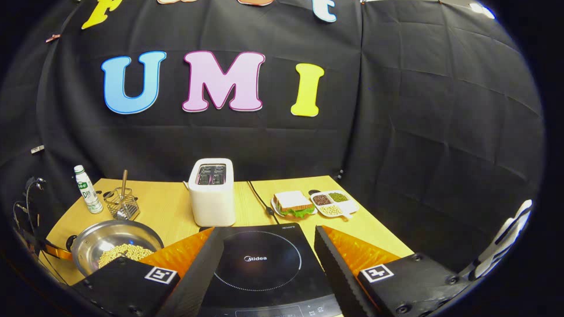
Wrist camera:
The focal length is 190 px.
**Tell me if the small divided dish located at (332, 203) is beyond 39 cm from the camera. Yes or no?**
yes

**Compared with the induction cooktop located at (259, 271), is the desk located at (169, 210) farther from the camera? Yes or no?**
yes

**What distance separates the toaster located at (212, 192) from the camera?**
46.4 cm

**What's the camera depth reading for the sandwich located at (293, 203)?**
60.0 cm

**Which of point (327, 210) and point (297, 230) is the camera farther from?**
point (327, 210)

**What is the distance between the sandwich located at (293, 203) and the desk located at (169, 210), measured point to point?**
43.7 cm

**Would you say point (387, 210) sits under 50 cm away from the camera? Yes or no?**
no

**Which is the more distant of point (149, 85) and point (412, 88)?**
point (412, 88)

